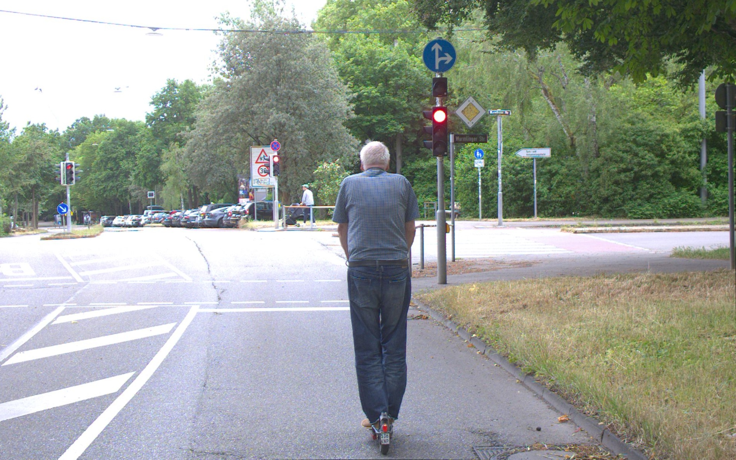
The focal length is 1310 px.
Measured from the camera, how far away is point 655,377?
31.0 feet

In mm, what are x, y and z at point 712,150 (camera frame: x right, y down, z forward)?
(14271, -3067, 53958)

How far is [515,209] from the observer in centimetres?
5636

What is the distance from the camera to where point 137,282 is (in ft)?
81.7

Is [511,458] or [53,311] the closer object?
[511,458]

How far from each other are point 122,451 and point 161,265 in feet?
70.1

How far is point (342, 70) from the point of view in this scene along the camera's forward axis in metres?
66.2

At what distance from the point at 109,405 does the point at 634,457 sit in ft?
14.2

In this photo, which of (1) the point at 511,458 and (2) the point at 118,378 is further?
(2) the point at 118,378

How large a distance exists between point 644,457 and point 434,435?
5.29 feet

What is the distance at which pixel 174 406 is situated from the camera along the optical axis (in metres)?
10.1

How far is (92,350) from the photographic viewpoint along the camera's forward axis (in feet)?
45.4

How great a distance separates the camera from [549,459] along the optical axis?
7905mm

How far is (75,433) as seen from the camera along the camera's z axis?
8900 mm

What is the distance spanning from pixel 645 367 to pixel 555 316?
3.72m

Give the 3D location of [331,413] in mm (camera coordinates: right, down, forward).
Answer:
(-254, 1372, 9673)

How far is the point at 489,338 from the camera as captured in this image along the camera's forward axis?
14042 millimetres

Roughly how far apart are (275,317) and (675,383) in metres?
9.40

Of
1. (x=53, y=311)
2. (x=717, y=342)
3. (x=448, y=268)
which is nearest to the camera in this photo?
(x=717, y=342)

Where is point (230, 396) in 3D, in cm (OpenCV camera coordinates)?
(-111, 139, 1076)

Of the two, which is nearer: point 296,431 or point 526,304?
point 296,431

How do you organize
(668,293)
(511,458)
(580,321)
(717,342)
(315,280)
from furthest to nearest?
(315,280) > (668,293) > (580,321) > (717,342) > (511,458)

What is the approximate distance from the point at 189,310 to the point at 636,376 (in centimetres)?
1026
